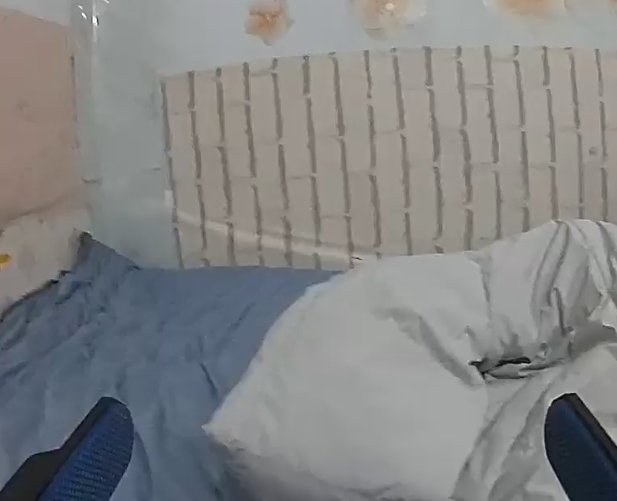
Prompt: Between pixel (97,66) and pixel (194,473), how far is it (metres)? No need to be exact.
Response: approximately 1.3 m

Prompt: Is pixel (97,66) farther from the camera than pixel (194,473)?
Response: yes

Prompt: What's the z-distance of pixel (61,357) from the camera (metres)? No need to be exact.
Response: approximately 0.8 m

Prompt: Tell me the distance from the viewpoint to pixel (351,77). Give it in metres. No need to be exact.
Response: approximately 1.3 m

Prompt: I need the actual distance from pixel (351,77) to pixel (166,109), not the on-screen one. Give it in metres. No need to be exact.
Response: approximately 0.5 m

